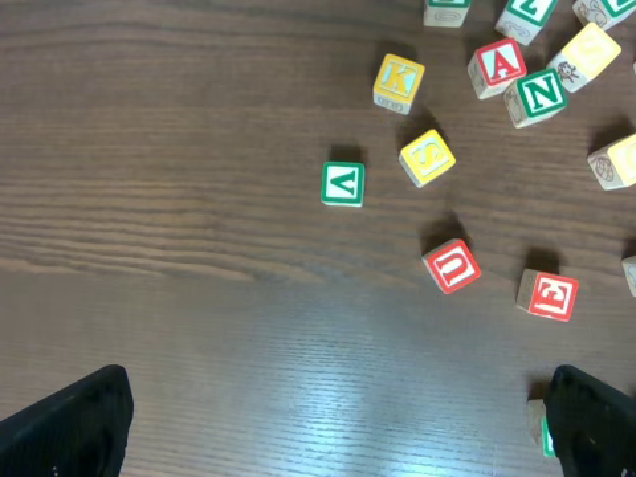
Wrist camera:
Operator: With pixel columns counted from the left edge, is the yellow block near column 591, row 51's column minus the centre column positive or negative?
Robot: positive
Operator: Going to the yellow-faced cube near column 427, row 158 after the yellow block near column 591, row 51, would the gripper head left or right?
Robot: left
